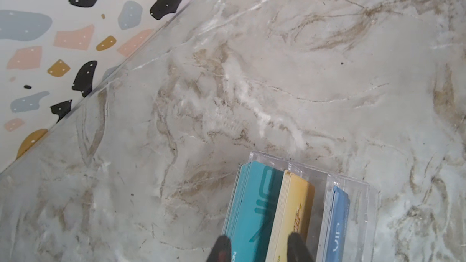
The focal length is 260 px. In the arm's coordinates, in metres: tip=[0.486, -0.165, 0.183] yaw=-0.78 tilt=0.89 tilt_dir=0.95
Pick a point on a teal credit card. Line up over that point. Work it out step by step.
Teal credit card: pixel (249, 225)
Where the gripper would land: (282, 239)
Offset right in the image: about -0.026 m
Offset up in the image: about 0.009 m
Image right, in the arm's axes = (cos(yaw), sin(yaw)) = (cos(-0.78), sin(-0.78)) = (0.711, -0.703)
Image up, in the arm's axes = (-sin(yaw), cos(yaw)) = (0.703, 0.711)
Move = offset right * image right + offset up * image up = -0.026 * (0.711, -0.703) + 0.009 * (0.703, 0.711) = (-0.012, 0.025) m
Target = tip + move = (0.486, -0.165) + (-0.012, 0.025) = (0.474, -0.140) m
Length of the move = sqrt((-0.012)^2 + 0.025^2) = 0.028 m
Lined up already (within 0.02 m)? 0.028 >= 0.02, so no
